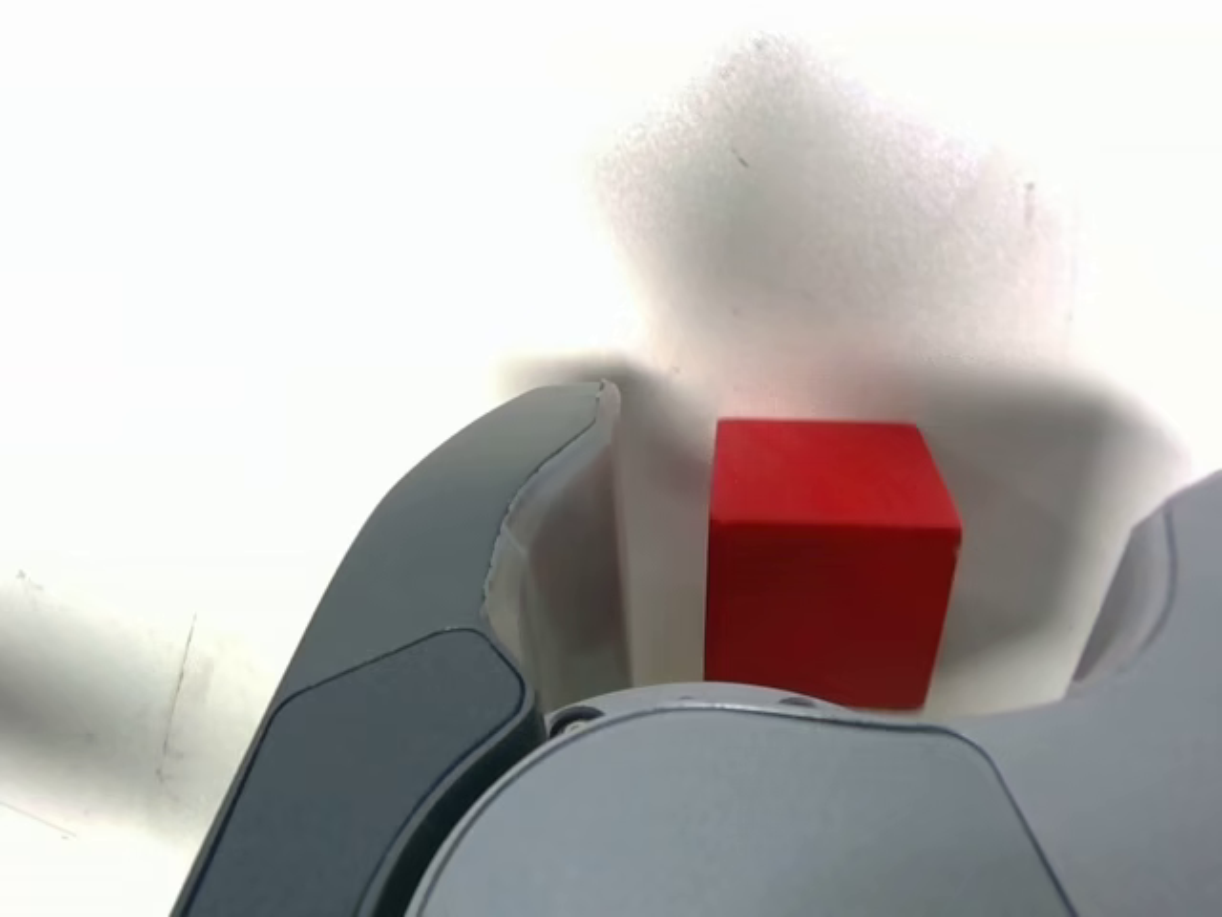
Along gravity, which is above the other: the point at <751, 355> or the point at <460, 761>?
the point at <460, 761>
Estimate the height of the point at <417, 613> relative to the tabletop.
86 mm
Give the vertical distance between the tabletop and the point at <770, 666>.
40 mm
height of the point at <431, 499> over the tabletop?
67 mm
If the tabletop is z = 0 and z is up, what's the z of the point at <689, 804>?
106 mm
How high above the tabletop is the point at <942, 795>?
104 mm
